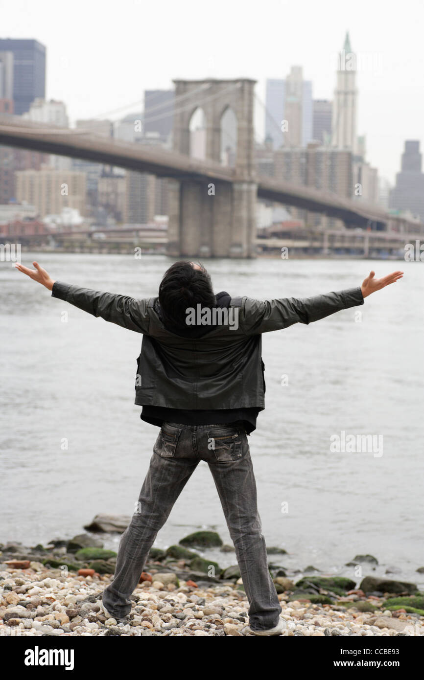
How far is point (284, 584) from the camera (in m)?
5.082
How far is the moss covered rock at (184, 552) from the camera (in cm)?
590.2
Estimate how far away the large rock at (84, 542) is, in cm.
607.0
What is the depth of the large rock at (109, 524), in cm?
669.1
